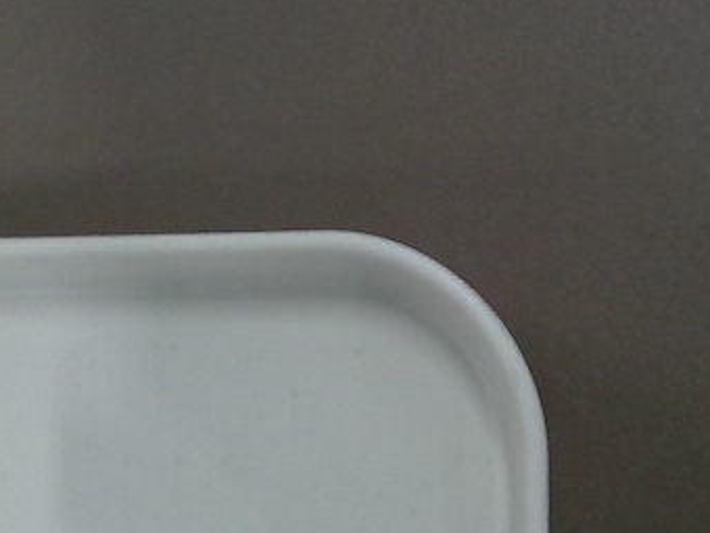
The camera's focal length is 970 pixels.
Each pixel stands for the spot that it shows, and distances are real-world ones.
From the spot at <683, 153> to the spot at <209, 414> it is 97 mm.
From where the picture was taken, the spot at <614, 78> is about 171 mm away.
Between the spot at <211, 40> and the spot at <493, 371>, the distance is 86 mm.
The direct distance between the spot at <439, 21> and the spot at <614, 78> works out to 34 mm.
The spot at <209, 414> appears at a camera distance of 178 mm.
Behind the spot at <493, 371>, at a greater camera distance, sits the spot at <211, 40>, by 30 mm.
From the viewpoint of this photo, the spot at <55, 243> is 180 mm away.
